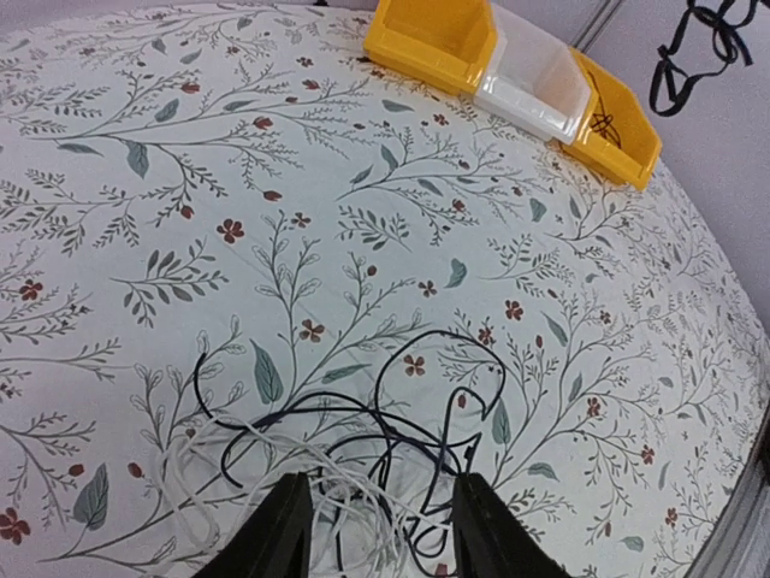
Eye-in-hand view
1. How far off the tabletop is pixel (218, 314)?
0.00 m.
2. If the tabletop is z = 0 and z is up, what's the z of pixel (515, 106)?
0.03 m.
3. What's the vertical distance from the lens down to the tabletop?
0.21 m.
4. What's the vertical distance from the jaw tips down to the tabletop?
0.11 m.
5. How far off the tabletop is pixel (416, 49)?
0.04 m.
